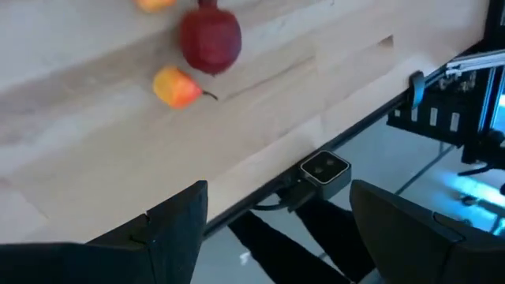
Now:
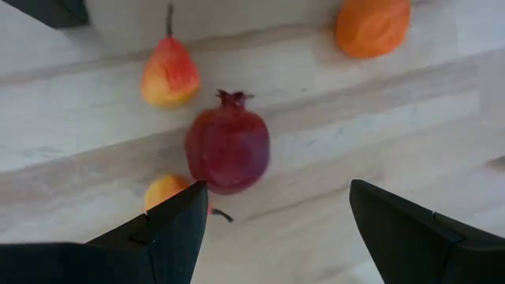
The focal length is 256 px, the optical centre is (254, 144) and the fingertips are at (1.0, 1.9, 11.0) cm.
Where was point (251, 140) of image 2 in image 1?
[229, 29]
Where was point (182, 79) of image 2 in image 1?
out of view
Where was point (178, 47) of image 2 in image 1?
out of view
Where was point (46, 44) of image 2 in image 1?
out of view
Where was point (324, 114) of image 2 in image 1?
[270, 11]
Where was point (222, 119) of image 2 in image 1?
[204, 14]
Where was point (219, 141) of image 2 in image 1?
[206, 32]
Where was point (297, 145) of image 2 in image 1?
[254, 37]
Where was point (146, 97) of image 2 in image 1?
[138, 2]
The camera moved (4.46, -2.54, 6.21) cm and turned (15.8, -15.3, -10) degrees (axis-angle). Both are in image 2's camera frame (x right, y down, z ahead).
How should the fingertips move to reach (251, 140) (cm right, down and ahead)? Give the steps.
Same point in image 1: (229, 29)
Lens distortion: small
Without the rotation = (229, 29) rotated by (-15.8, 15.3, 10) degrees = (311, 108)
Shift in x = 311 - 251 = 60 px
Pixels from centre = 311 - 254 = 57 px
Depth = (focal length * move right - pixels from centre * move ahead) / shift = (256 * 4.46 - 57 * 6.21) / 60 = (1141.76 - 353.97) / 60 = 787.79 / 60 = 13.1 cm
Right of the camera = (x - centre x) * depth / focal length = (251 - 254) * 13.1 / 256 = -0.2 cm
Down from the camera = (y - centre y) * depth / focal length = (140 - 144) * 13.1 / 256 = -0.2 cm
Offset = (right, down, depth) - fingertips = (-0.2, -0.2, 13.1) - (1.0, 1.9, 11.0) = (-1.2, -2.1, 2.1) cm
If I closed now, would that point be between the fingertips? no
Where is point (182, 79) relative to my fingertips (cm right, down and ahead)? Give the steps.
Same point in image 1: out of view, so can't triangulate
Depth: about 12.8 cm
Right of the camera = (x - centre x) * depth / focal length = (182 - 254) * 12.8 / 256 = -3.6 cm
Down from the camera = (y - centre y) * depth / focal length = (79 - 144) * 12.8 / 256 = -3.2 cm
Offset = (right, down, depth) - fingertips = (-3.6, -3.2, 12.8) - (1.0, 1.9, 11.0) = (-4.6, -5.1, 1.8) cm
If I closed now, would that point be between the fingertips? no
